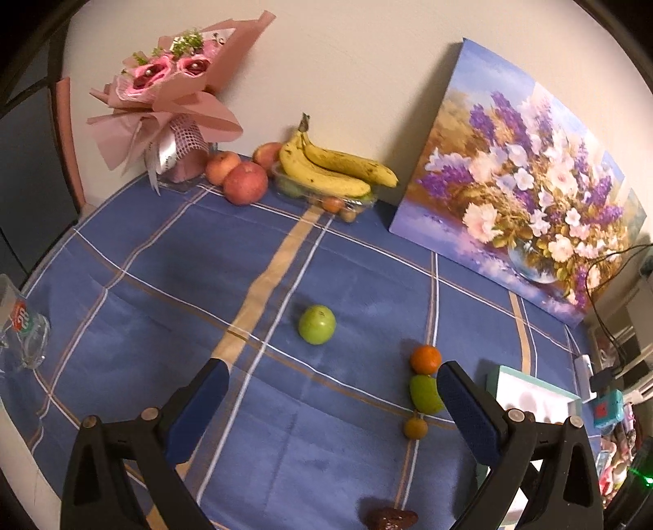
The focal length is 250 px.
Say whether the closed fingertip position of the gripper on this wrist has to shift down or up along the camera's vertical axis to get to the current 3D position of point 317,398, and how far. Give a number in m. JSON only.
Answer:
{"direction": "down", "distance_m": 0.082}

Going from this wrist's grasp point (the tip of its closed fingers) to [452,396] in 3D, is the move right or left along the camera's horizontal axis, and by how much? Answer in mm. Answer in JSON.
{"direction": "right", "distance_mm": 51}

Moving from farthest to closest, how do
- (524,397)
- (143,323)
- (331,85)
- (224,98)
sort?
(224,98) → (331,85) → (524,397) → (143,323)

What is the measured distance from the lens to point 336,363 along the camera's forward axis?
0.270 m

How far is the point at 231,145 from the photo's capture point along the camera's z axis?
18.67 inches

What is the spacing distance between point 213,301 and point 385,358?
0.217 metres

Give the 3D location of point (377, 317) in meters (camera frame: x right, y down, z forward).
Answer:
(0.061, 0.041, 0.317)

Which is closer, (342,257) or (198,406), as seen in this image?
(198,406)

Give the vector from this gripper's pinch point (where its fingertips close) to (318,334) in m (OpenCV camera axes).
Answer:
(-0.011, 0.015, 0.122)

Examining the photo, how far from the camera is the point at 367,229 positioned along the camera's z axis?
0.424m

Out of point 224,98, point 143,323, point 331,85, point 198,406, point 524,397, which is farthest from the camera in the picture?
point 224,98

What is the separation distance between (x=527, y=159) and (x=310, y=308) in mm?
425

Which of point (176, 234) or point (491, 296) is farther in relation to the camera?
point (491, 296)

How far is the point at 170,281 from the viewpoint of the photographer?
27.7cm

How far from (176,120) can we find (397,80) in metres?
0.364

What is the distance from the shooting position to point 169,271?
11.21 inches

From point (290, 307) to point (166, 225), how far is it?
0.250 m

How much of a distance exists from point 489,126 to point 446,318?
31.9 centimetres

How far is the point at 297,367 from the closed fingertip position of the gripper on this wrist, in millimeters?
140

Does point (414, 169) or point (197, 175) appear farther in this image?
point (197, 175)

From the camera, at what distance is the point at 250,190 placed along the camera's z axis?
0.369m

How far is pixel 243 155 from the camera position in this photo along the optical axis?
1.594 feet

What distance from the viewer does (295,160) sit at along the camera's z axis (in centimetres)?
37.9

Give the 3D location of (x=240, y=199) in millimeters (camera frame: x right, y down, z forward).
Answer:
(-147, -143, 374)

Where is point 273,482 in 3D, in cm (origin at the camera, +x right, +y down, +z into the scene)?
(-5.3, 18.5, 17.8)

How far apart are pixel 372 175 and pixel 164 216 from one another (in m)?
0.357

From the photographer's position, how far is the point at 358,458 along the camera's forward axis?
0.687ft
